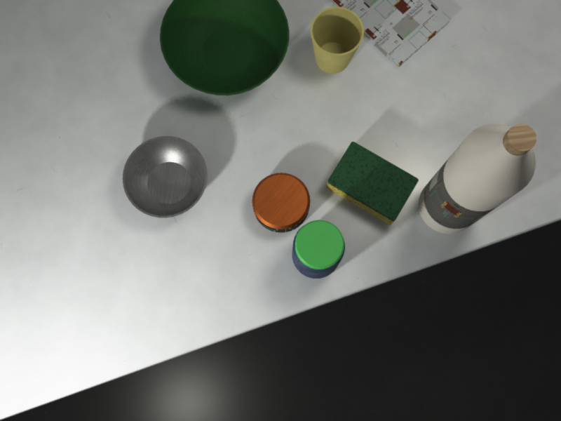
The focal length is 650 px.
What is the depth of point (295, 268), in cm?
95.7
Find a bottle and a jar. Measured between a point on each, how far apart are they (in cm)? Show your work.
Bottle: pixel (479, 177), depth: about 73.2 cm
Jar: pixel (318, 249), depth: about 86.2 cm
Difference in the image plane: about 19.6 cm
Depth difference = 86.2 - 73.2 = 13.0 cm
Straight-line distance = sqrt(difference in the image plane^2 + depth difference^2) = sqrt(19.6^2 + 13.0^2) = 23.5 cm
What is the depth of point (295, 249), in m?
0.872
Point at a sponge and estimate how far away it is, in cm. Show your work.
Location: (372, 183)
Edges: (339, 163), (405, 202)
Apparent size = sqrt((405 - 339)^2 + (202 - 163)^2) = 77 px
True size: about 11.1 cm
Depth = focal length * true size / apparent size = 650 * 11.1 / 77 = 93.7 cm
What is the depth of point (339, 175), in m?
0.952
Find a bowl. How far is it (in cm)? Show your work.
Location: (165, 177)
Edges: (123, 176), (207, 176)
Apparent size = 207 - 123 = 84 px
True size: about 12.3 cm
Depth = focal length * true size / apparent size = 650 * 12.3 / 84 = 95.2 cm
